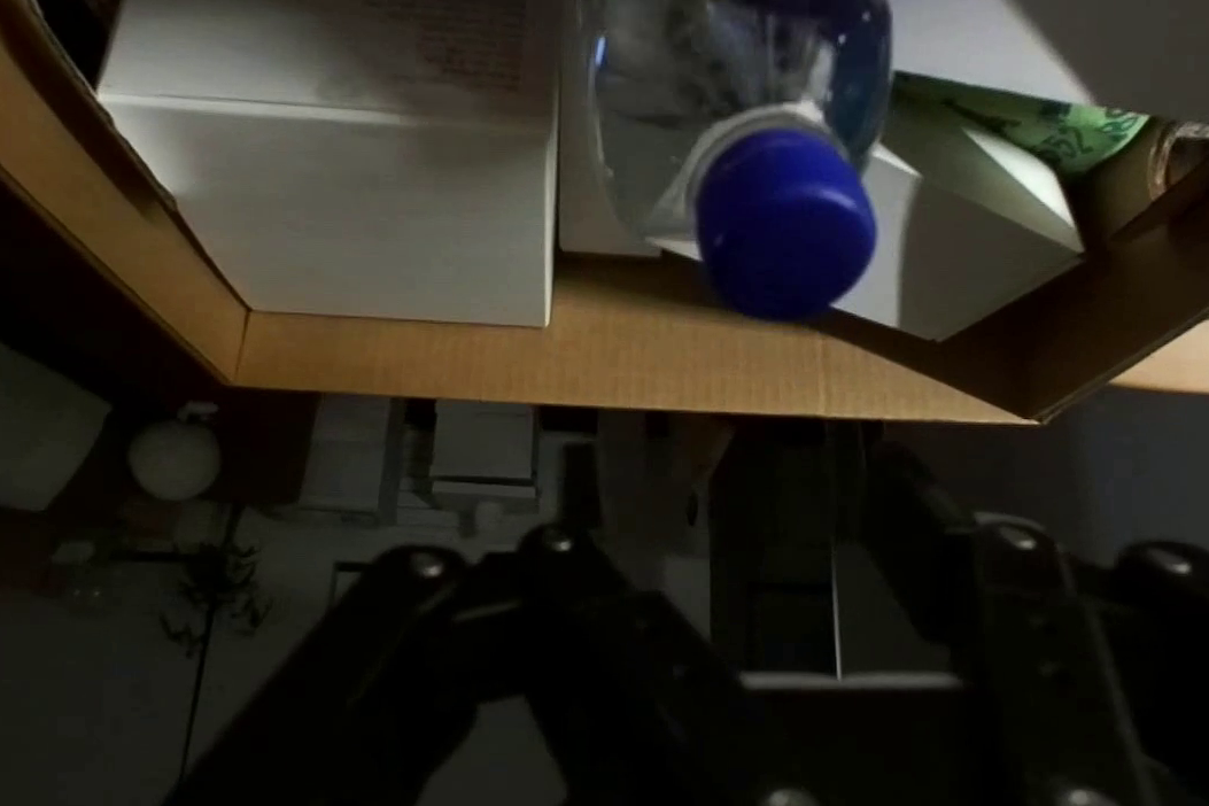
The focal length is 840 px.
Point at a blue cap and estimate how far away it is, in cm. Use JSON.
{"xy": [788, 225], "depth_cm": 14.0}
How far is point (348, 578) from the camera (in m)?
3.04
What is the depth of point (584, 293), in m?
0.41
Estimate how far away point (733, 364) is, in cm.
40.3
